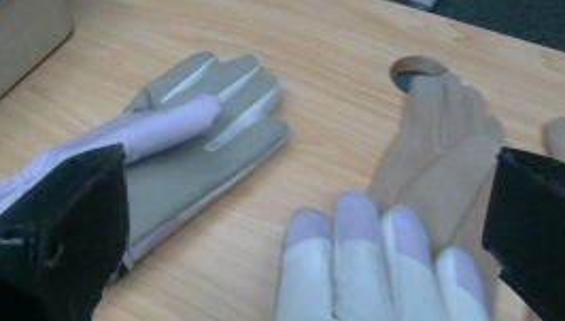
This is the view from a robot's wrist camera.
depth to the spot at [538, 224] (cm) = 8
depth to the spot at [506, 251] (cm) = 9
camera-to-spot at [238, 171] distance (cm) = 30
depth to the spot at [103, 251] (cm) = 8
depth to the spot at [241, 247] (cm) = 29
distance from camera to the spot at [289, 7] (cm) = 44
estimated 3D distance, the spot at [241, 247] to the spot at [289, 7] (cm) = 25
